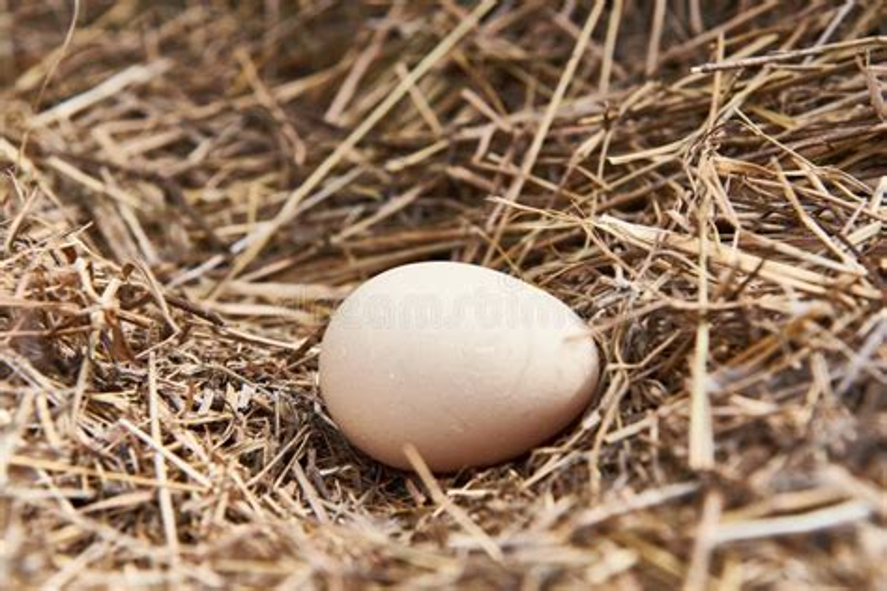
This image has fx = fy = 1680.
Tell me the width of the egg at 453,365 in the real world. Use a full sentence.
The physical width of the egg at 453,365 comes out to 4.1 centimetres.

